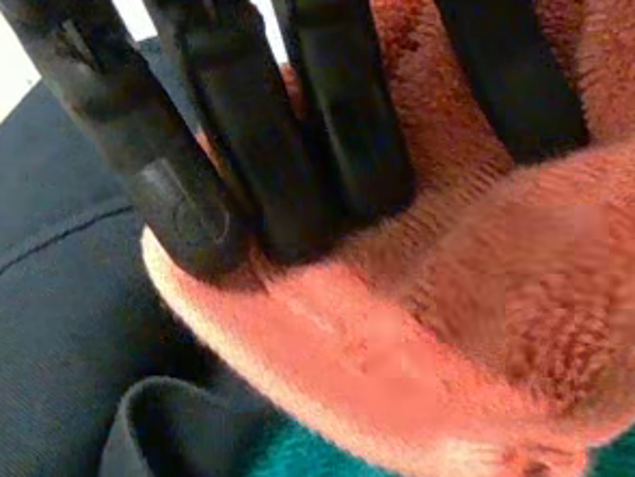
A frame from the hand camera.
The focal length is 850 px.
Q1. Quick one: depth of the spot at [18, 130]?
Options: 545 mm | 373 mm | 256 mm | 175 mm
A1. 175 mm

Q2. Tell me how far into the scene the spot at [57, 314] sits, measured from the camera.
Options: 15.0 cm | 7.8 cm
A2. 15.0 cm

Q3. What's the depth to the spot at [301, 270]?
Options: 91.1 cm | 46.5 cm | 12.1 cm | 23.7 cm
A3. 12.1 cm

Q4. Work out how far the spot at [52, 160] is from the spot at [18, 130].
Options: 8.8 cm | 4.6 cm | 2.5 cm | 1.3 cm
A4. 1.3 cm

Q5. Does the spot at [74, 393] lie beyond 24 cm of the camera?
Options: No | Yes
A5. No

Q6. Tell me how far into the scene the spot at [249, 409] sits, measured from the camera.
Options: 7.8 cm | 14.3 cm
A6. 14.3 cm

